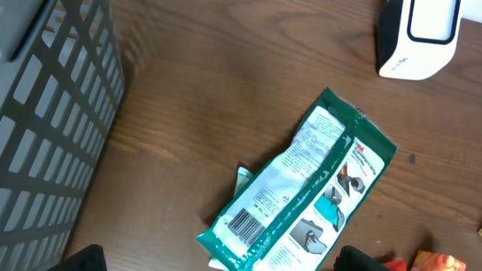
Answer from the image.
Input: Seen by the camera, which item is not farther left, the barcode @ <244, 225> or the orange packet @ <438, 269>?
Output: the orange packet
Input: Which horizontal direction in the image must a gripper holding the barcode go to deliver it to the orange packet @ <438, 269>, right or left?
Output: right
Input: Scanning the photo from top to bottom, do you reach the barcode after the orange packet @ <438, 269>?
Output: no
